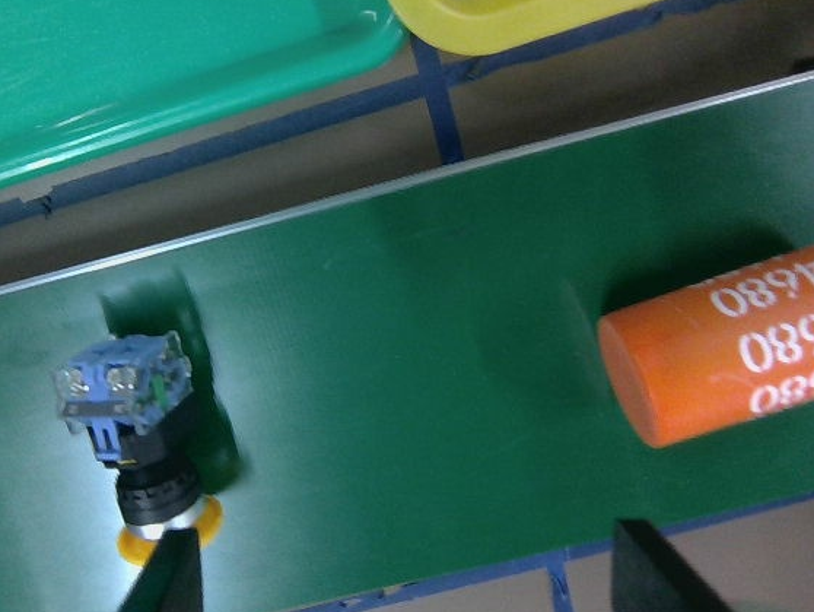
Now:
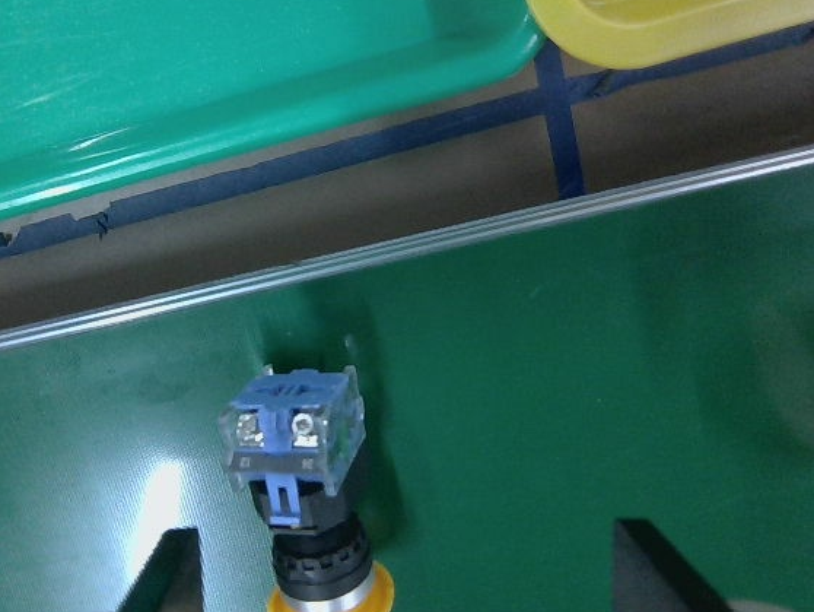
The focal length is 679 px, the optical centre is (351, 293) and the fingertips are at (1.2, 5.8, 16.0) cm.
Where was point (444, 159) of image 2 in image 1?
[338, 140]
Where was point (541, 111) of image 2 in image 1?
[422, 95]
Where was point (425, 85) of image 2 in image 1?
[307, 75]
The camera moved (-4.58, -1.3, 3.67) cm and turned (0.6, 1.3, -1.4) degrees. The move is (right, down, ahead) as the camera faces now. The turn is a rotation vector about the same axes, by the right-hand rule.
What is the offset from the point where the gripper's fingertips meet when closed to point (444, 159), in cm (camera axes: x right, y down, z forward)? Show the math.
Same point in image 1: (338, 140)
Lens distortion: small
With the camera's turn undone = (338, 140) rotated by (-0.6, -1.3, 1.4) degrees = (326, 147)
Parallax in x = 326 − 444 = -118 px
Pixels from centre = 326 − 351 = -25 px
Depth = (focal length × move right − pixels from centre × move ahead) / parallax = (679 × (-4.58) − (-25) × 3.67) / (-118) = (-3109.82 − (-91.75)) / (-118) = -3018.07 / (-118) = 25.6 cm
Right of the camera = (x − centre x) × depth / focal length = (444 − 351) × 25.6 / 679 = 3.5 cm
Down from the camera = (y − centre y) × depth / focal length = (159 − 293) × 25.6 / 679 = -5.1 cm
Offset = (right, down, depth) − fingertips = (3.5, -5.1, 25.6) − (1.2, 5.8, 16.0) = (2.3, -10.9, 9.6) cm
Between the fingers? no
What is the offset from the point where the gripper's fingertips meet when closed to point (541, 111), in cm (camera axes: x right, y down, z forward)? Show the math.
Same point in image 1: (422, 95)
Lens distortion: small
With the camera's turn undone = (422, 95) rotated by (-0.6, -1.3, 1.4) degrees = (411, 105)
Parallax in x = 411 − 541 = -130 px
Pixels from centre = 411 − 351 = 60 px
Depth = (focal length × move right − pixels from centre × move ahead) / parallax = (679 × (-4.58) − 60 × 3.67) / (-130) = (-3109.82 − 220.2) / (-130) = -3330.02 / (-130) = 25.6 cm
Right of the camera = (x − centre x) × depth / focal length = (541 − 351) × 25.6 / 679 = 7.2 cm
Down from the camera = (y − centre y) × depth / focal length = (111 − 293) × 25.6 / 679 = -6.9 cm
Offset = (right, down, depth) − fingertips = (7.2, -6.9, 25.6) − (1.2, 5.8, 16.0) = (6.0, -12.7, 9.6) cm
Between the fingers? no
